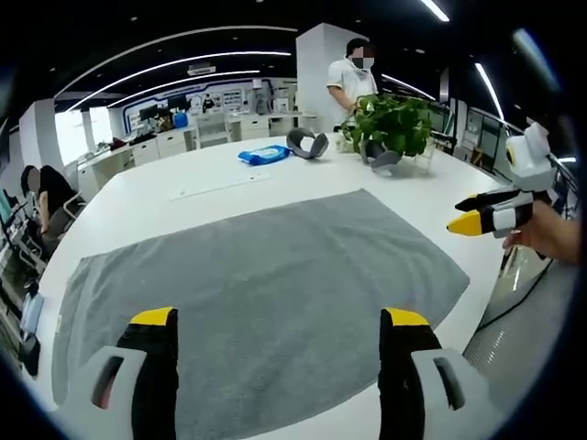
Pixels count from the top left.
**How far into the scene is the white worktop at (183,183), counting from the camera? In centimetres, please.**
Around 53.2cm

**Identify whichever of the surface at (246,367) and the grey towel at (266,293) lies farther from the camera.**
The grey towel at (266,293)

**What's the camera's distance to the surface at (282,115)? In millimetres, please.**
Around 2746mm

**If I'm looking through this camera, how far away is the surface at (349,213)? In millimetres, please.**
Around 375mm

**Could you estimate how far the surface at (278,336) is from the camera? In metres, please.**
Around 0.179m

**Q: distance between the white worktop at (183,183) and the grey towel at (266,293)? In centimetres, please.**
Around 47.0cm

